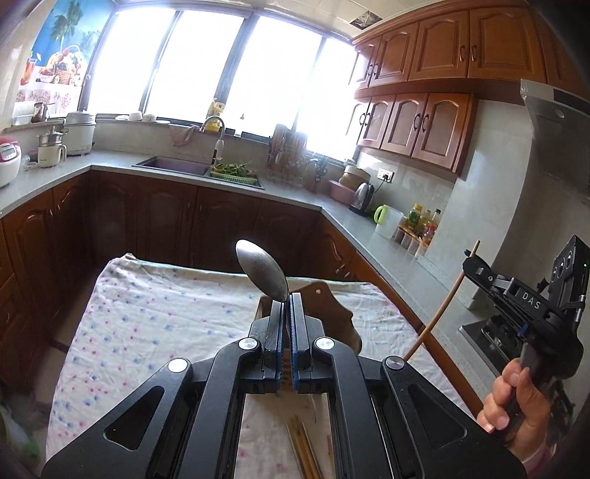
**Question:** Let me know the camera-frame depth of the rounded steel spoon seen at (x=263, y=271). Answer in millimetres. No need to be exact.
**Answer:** Approx. 98 mm.

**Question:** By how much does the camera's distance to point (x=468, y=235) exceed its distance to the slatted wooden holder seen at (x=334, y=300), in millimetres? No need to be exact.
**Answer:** Approx. 400 mm.

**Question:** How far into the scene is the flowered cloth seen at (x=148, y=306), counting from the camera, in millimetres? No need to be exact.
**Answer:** Approx. 379 mm.

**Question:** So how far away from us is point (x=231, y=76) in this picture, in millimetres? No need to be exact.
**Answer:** Approx. 1474 mm.

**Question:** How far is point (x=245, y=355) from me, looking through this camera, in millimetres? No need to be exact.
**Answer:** Approx. 73 mm.

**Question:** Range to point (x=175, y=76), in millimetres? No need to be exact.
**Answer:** Approx. 1369 mm.

